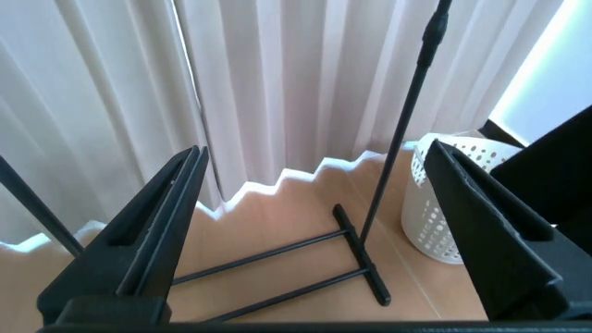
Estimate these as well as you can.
1. Could you estimate how far the spot at pixel (469, 146) is from the camera? Measure in m.
1.131
2. What's the distance from my viewpoint to the spot at pixel (26, 265)? Measure in m.
1.065
3. If you stretched a string from the spot at pixel (474, 118) straight to the spot at pixel (26, 265), how long would it be? Measure in m.
2.052
4. Tell me the distance between the camera and the spot at pixel (439, 106). Measure in m.
1.425
